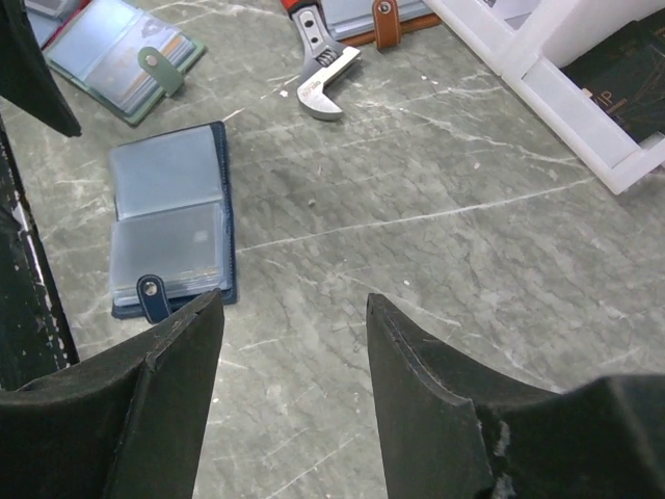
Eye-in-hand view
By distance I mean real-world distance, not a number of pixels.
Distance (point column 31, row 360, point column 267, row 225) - 8.7 in.
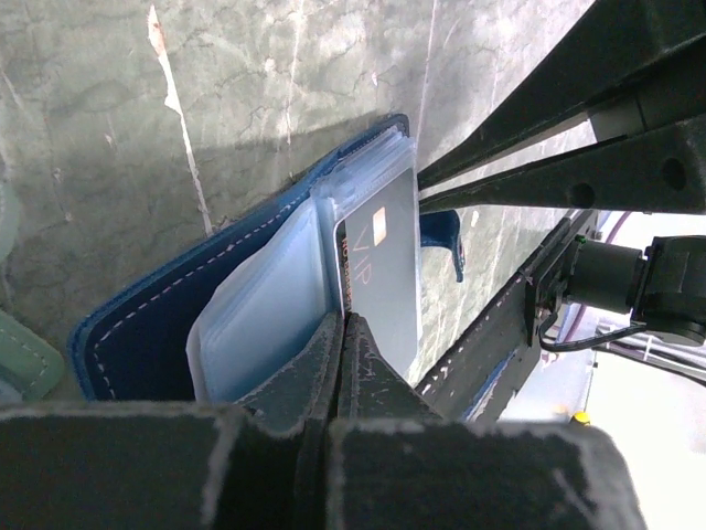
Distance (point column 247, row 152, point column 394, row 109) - 3.0 in.
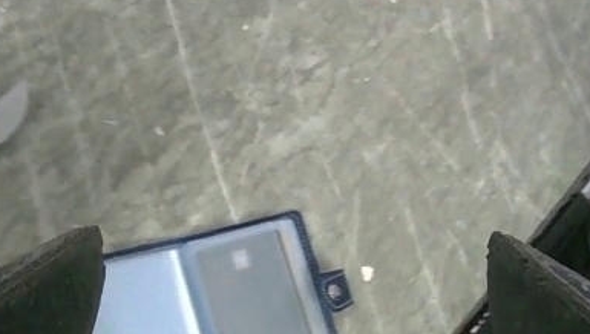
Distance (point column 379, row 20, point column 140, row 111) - 8.0 in.
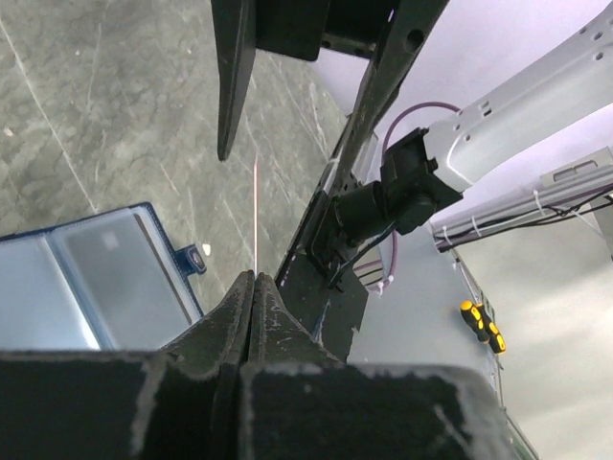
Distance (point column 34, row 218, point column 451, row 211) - 28.9 in.
